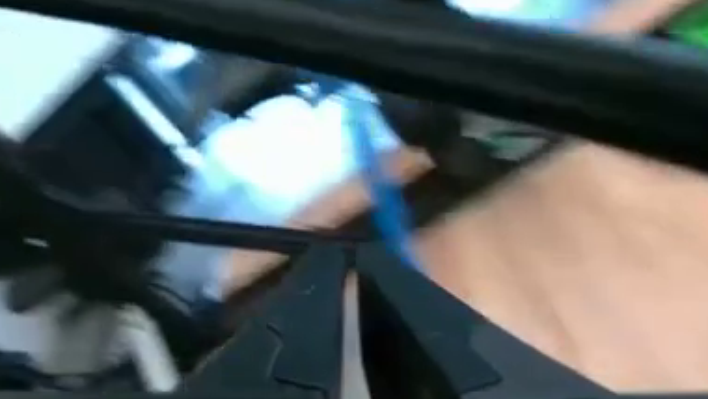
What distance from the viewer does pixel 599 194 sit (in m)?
0.521

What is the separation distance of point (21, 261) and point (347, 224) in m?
1.291

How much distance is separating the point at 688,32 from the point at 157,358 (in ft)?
1.967

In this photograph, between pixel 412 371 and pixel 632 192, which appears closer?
pixel 412 371

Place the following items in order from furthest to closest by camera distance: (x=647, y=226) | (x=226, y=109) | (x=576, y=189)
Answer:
(x=226, y=109) → (x=576, y=189) → (x=647, y=226)

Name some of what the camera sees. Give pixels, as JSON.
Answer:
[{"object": "strand", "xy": [379, 206]}]

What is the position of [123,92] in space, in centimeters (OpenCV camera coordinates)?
(-121.0, -56.3, 301.8)

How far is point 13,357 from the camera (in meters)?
0.717

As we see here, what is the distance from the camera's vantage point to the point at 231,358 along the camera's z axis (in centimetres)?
6.4

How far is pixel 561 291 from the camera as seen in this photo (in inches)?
18.64

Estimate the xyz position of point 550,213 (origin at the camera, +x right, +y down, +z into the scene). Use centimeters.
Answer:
(16.7, 1.1, 54.0)

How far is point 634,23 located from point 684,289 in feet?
1.163

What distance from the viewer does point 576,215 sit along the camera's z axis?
1.705 feet

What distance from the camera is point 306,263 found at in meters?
0.094

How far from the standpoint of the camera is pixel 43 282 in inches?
65.70

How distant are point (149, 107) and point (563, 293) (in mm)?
2993

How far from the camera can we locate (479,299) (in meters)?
0.516

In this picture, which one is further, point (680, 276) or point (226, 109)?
point (226, 109)
